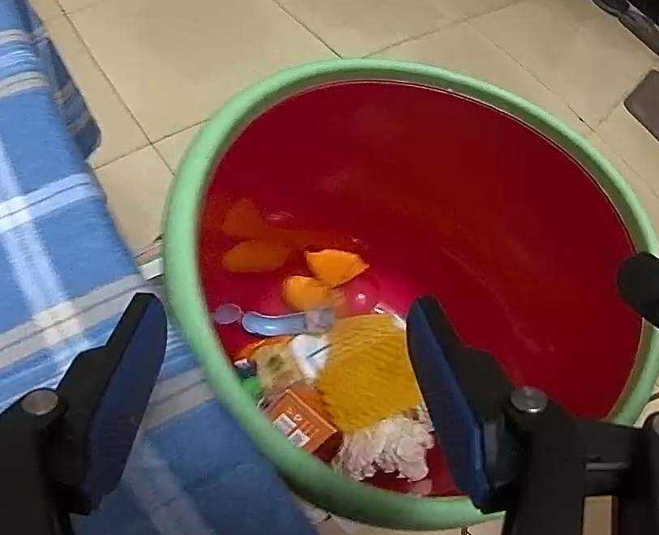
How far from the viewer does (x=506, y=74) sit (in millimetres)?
1205

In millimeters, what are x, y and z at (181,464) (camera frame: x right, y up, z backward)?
(-41, -59, -133)

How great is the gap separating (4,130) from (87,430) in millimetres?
152

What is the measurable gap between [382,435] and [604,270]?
0.570ft

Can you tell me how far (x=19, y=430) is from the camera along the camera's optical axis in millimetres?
66

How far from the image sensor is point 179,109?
0.897 meters

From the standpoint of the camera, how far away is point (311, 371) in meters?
0.397

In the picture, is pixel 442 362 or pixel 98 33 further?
pixel 98 33

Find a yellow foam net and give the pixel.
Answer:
(368, 374)

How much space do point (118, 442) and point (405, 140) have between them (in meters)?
0.260

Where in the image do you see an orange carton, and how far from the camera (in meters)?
(303, 418), 0.323 meters

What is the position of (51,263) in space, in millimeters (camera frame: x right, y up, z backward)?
(-92, -2, -148)

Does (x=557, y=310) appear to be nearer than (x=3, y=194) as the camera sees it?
No

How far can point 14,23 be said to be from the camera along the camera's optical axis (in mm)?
190

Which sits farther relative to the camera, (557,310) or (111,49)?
(111,49)

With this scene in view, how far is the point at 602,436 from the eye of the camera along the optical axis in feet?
0.246

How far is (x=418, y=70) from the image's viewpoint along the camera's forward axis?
266 mm

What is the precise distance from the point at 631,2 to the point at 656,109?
0.923 m

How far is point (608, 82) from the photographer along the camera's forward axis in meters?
1.336
